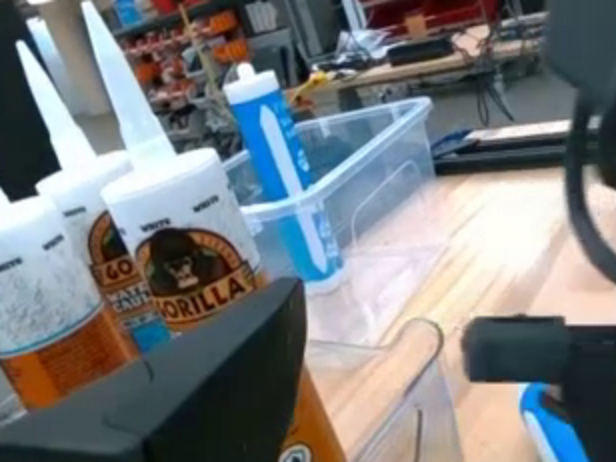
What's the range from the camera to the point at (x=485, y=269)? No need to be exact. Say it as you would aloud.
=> Fifty-eight centimetres
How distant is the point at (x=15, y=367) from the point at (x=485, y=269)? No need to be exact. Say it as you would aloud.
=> Thirty-nine centimetres
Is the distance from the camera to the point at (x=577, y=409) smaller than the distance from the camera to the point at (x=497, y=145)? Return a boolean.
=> True
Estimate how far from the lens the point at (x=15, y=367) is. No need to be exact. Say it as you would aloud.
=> Thirty-one centimetres
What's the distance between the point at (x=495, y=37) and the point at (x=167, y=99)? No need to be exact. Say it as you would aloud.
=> One hundred ninety-two centimetres
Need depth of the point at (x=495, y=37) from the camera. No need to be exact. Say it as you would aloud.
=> Two hundred twenty-five centimetres
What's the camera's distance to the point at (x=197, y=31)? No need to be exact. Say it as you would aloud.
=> Three hundred centimetres
